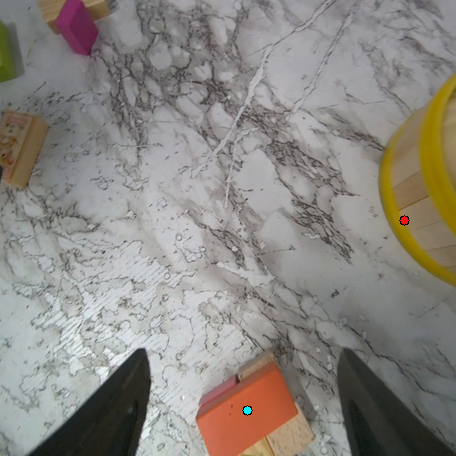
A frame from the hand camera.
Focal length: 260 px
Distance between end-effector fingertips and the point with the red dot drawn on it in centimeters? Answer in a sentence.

The separation between the fingertips and the point with the red dot drawn on it measures 17.9 cm.

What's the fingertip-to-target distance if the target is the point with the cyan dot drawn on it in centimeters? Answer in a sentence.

The straight-line distance between the gripper tips and the point with the cyan dot drawn on it is 9.5 cm.

